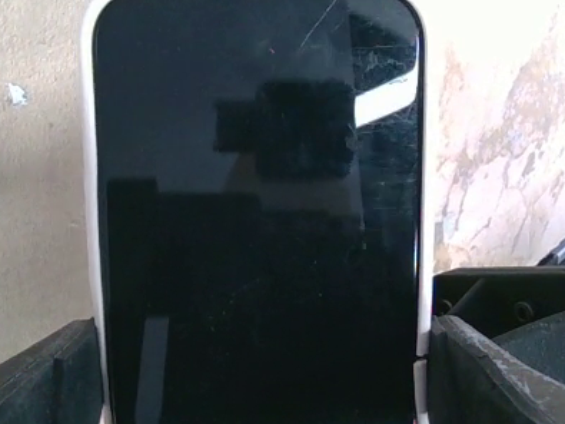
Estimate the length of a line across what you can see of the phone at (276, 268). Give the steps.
Physical size ≈ 7.1 cm
Endpoints: (90, 268), (429, 268)
Size in pixels = 429 - 90 = 339 px
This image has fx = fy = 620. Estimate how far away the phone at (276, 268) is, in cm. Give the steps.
Distance from the camera = focal length * physical size / size in pixels = 620 * 7.1 / 339 = 13.0 cm
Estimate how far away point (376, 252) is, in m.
0.130
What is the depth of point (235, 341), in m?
0.132
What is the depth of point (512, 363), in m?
0.109
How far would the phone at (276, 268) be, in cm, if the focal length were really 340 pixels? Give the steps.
Distance from the camera = focal length * physical size / size in pixels = 340 * 7.1 / 339 = 7.1 cm
